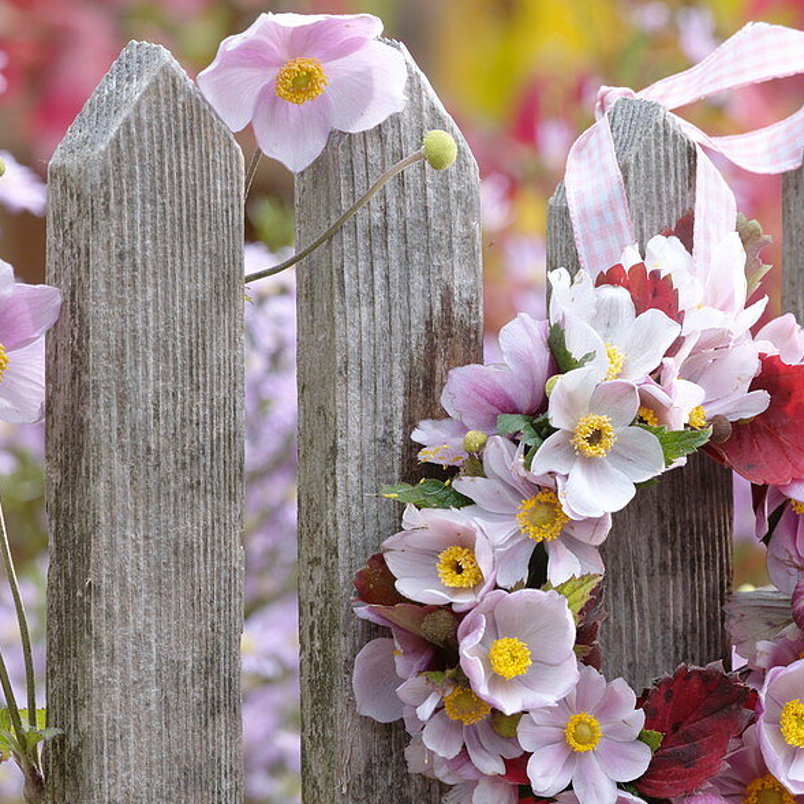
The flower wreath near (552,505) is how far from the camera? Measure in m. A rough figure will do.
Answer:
0.68
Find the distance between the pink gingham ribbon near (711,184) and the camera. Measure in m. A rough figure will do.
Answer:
0.72
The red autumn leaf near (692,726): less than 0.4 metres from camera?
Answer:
No.
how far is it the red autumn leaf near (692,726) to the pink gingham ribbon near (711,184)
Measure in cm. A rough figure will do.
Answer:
17
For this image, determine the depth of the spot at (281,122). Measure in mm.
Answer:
697
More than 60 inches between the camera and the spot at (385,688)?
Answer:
No.
